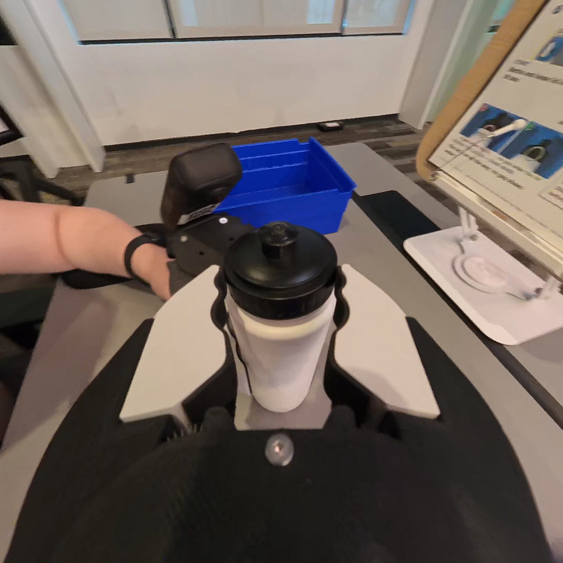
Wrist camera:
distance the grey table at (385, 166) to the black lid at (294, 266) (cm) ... 67
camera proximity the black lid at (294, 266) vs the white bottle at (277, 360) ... black lid
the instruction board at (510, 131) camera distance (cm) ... 28
